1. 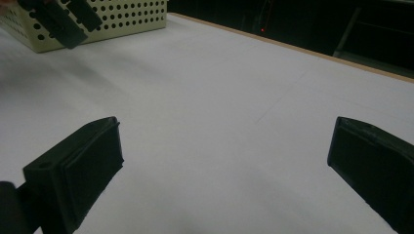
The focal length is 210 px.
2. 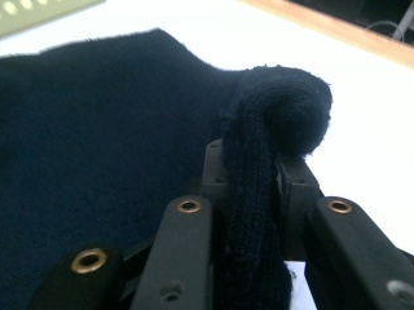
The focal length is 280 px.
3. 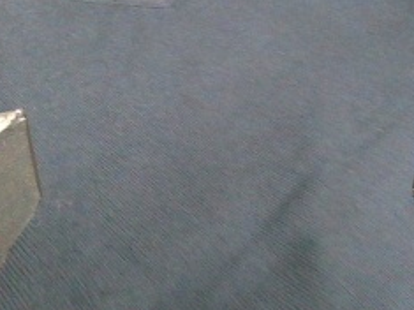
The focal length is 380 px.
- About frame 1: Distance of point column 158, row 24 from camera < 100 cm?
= Yes.
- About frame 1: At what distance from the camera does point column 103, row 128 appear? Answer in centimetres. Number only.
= 7.6
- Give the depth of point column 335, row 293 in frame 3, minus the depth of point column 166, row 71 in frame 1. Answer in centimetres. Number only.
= -15.6
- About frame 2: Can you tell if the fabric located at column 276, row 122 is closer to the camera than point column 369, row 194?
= Yes.
